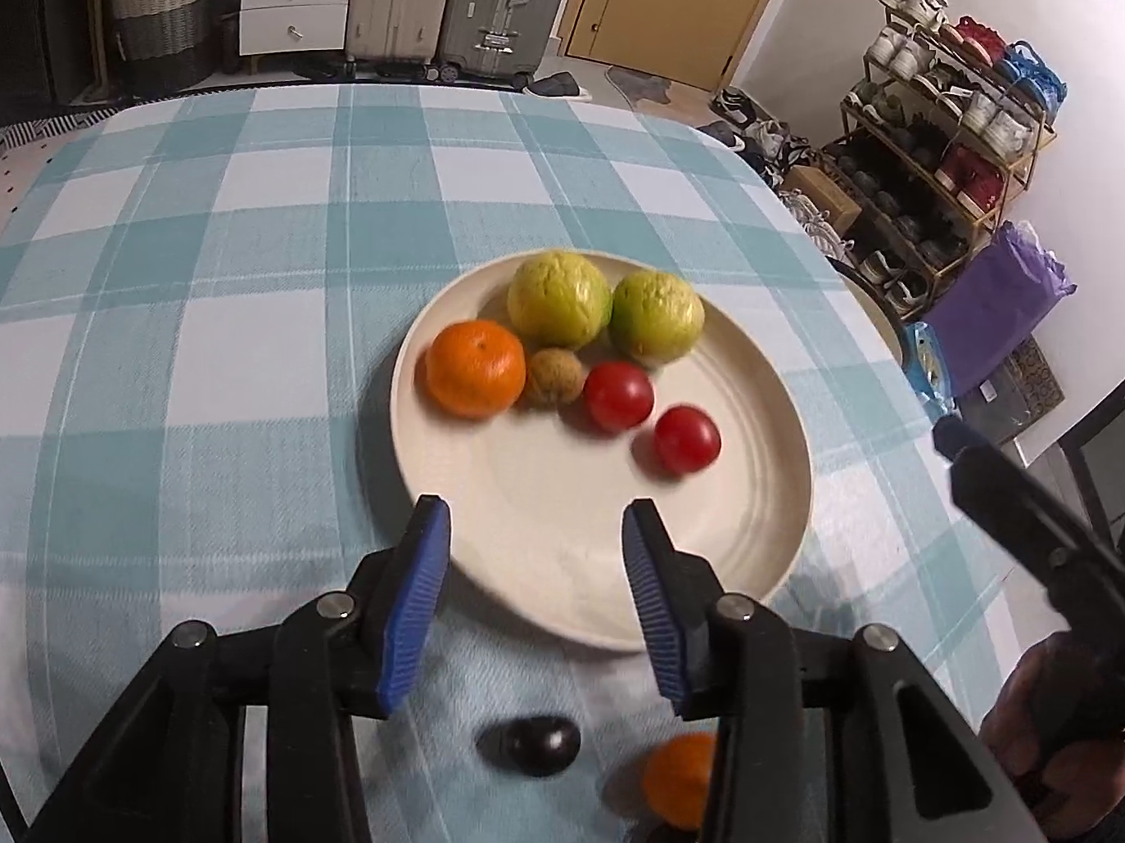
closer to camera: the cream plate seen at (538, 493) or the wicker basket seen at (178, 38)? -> The cream plate
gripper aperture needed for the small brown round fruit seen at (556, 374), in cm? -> ~2.5 centimeters
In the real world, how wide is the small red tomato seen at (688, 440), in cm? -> ~2.8 centimeters
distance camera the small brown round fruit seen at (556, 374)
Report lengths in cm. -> ~21.0 centimeters
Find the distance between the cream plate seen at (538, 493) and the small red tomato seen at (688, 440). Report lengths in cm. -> ~6.8 centimeters
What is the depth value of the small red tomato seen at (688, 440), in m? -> ~0.209 meters
